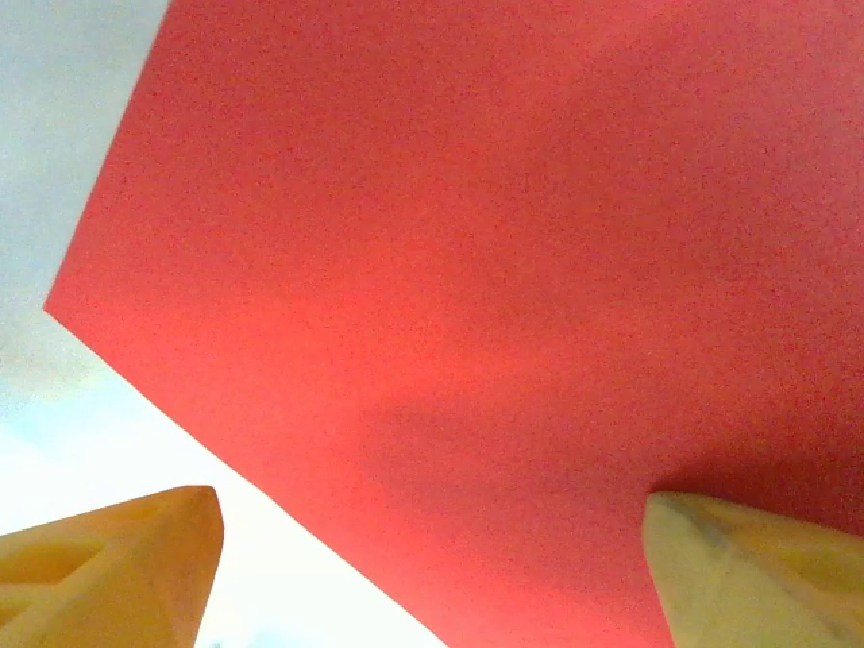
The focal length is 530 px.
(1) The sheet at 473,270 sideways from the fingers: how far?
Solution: Right by 0.2 inches.
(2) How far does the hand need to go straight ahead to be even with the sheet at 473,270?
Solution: 0.3 inches.
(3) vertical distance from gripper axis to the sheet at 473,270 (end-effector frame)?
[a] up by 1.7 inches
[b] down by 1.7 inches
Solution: a
